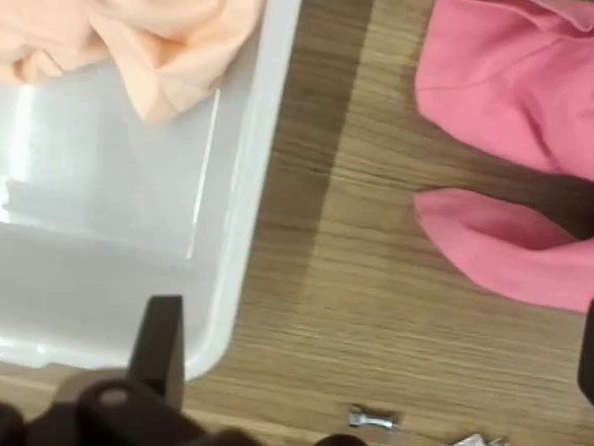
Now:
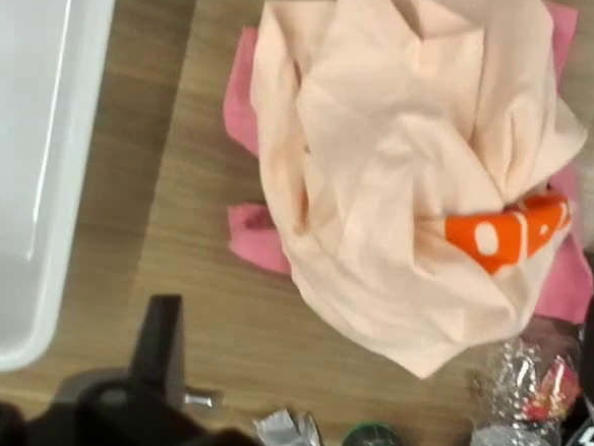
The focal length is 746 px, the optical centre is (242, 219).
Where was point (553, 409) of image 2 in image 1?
out of view
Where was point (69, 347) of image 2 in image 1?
[232, 359]
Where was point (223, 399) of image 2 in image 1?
[403, 421]
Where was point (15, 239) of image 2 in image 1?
[174, 239]
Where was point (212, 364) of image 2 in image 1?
[389, 380]
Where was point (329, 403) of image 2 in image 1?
[530, 428]
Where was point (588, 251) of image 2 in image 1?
out of view
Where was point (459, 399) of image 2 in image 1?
out of view
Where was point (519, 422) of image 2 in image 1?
out of view
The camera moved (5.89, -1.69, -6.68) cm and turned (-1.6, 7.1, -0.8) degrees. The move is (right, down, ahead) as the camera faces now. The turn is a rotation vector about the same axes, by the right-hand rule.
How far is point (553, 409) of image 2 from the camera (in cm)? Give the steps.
In image 1: out of view, so can't triangulate
Depth by eye ~ 56.5 cm
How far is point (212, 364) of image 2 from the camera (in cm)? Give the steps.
In image 1: (389, 380)
Lens distortion: small
Corrected for the turn = (389, 380) rotated by (1.6, -7.1, 0.8) degrees = (292, 357)
Parallax in x = 292 - 212 = 80 px
Pixels from centre = 292 - 242 = 50 px
Depth = (focal length * move right - pixels from centre * move ahead) / parallax = (746 * 5.89 - 50 * (-6.68)) / 80 = (4393.94 - (-334)) / 80 = 4727.94 / 80 = 59.1 cm
